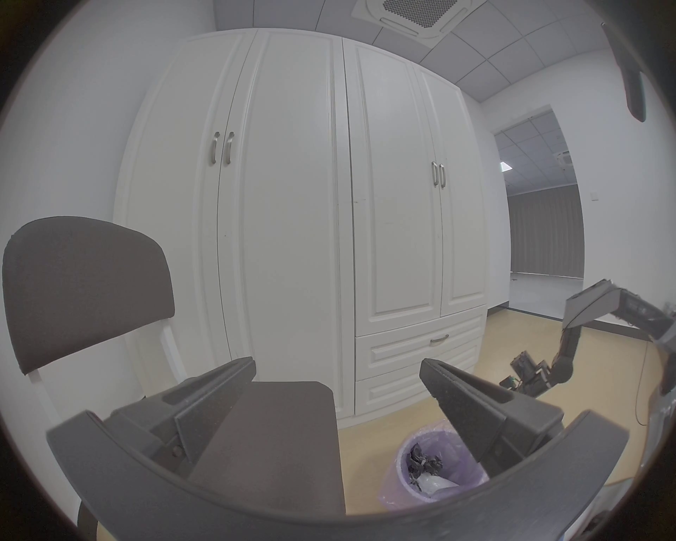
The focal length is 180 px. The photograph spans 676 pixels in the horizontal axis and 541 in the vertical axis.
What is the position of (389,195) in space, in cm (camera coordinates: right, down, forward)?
(17.8, -26.1, 59.2)

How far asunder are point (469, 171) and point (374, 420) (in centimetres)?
127.5

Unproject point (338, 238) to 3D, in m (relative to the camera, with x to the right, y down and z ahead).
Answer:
(0.002, -0.097, 0.549)

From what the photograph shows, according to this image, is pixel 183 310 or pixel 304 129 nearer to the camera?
pixel 183 310

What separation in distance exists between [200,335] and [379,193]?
0.724 metres

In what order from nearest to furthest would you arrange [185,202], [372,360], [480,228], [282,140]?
1. [185,202]
2. [282,140]
3. [372,360]
4. [480,228]

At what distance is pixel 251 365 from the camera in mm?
88

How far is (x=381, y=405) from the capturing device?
65.5 cm

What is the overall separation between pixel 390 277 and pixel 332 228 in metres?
0.258

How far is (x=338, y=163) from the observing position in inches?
20.87

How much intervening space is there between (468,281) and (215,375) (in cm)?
96.6

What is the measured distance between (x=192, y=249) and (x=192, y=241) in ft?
0.074

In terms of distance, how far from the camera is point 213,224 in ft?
1.436

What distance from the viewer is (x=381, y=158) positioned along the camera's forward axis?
574mm

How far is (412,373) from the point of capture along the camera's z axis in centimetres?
68.8

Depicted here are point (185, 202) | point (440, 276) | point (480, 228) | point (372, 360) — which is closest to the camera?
point (185, 202)

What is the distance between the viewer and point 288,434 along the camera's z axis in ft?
0.735

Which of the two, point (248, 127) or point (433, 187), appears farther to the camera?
point (433, 187)

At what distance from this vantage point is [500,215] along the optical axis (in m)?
1.773

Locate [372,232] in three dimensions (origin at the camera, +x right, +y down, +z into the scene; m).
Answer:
(0.111, -0.124, 0.581)

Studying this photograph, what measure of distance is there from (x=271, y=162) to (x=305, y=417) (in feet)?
2.054

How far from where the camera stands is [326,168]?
1.707 ft

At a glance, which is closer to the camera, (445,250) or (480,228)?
(445,250)
